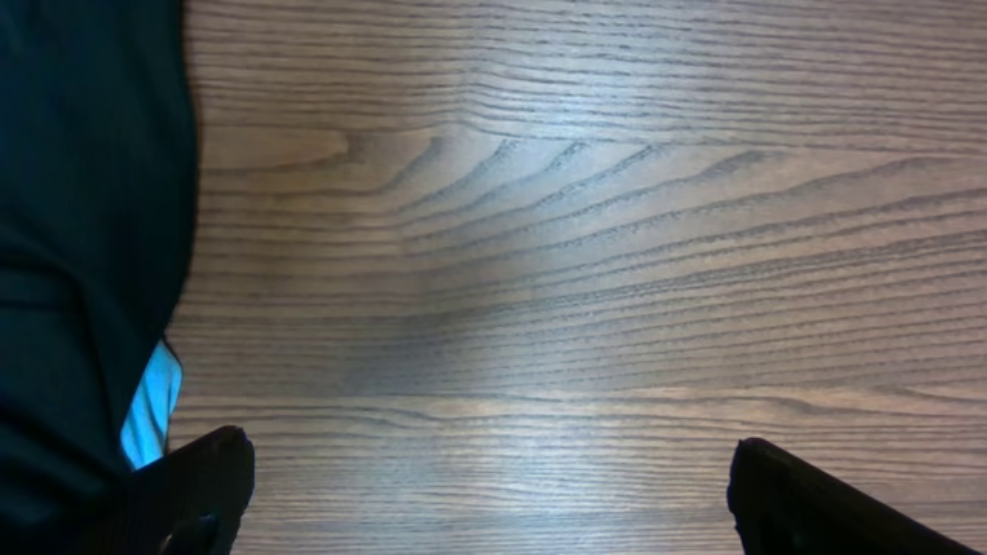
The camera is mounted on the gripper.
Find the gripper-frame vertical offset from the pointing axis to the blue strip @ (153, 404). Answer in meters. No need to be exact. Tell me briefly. Move the gripper 0.08 m down.
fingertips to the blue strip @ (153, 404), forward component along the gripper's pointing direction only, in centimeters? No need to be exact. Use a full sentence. The forward distance from the fingertips along the gripper's pointing direction to the blue strip @ (153, 404) is 10 cm.
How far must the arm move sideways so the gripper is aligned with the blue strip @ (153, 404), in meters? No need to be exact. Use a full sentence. The left-right offset of the blue strip @ (153, 404) with respect to the end effector is 0.15 m left.
